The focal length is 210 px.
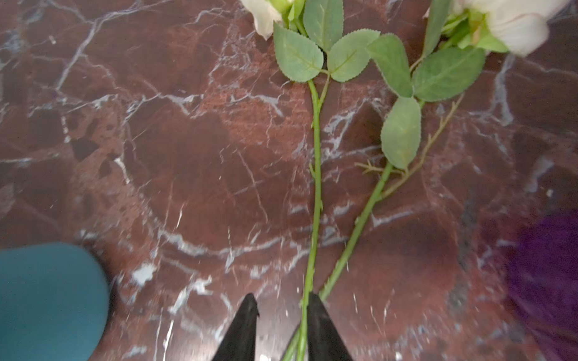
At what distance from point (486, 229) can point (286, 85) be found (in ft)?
0.63

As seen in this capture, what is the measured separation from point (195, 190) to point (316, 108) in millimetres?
125

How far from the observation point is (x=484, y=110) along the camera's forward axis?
0.18 m

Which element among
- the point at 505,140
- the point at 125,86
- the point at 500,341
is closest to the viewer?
the point at 500,341

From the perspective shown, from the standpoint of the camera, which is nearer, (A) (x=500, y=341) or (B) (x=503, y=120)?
(A) (x=500, y=341)

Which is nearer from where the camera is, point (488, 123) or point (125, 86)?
point (488, 123)

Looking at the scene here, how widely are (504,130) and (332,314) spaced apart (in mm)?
193

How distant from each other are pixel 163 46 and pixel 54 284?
0.21 m

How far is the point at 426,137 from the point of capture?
0.588 feet

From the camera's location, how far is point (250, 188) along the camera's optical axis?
0.18 meters

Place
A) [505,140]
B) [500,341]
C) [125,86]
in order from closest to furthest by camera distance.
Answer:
[500,341], [505,140], [125,86]

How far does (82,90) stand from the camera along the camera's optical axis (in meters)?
0.21

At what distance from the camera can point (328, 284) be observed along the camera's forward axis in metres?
0.16

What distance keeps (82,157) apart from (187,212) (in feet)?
0.40

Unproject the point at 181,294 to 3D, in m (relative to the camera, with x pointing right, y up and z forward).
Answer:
(-0.089, -0.089, 0.170)

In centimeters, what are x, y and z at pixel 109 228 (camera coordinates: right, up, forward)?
(-16.3, -4.1, 18.2)

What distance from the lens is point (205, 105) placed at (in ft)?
0.64

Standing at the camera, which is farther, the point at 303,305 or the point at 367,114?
the point at 367,114

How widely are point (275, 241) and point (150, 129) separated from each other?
15.3 centimetres

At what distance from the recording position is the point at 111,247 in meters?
0.18

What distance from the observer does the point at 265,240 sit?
0.17m

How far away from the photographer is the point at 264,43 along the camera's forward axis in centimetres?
20.2

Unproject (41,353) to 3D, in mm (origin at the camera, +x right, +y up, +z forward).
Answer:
(-152, -99, 120)
